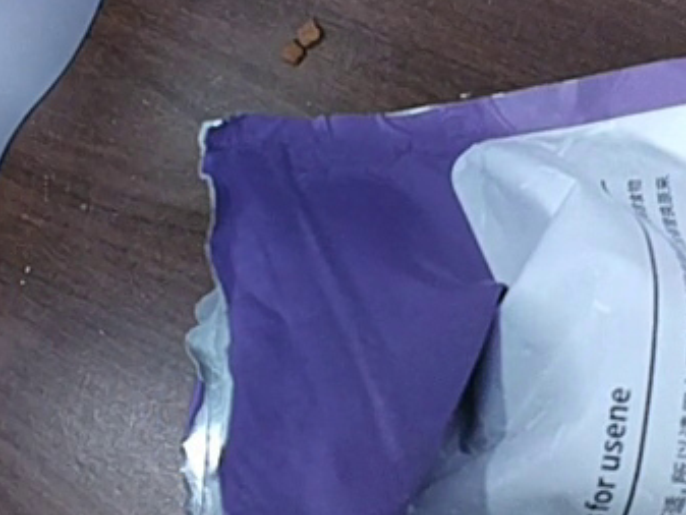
### The spot at (263, 27) — depth?
Roughly 24.6 cm

### Given 50 cm, is the spot at (51, 420) nearer the camera than that?
Yes

### What's the camera depth reading for the spot at (172, 66)?
Roughly 25.3 cm

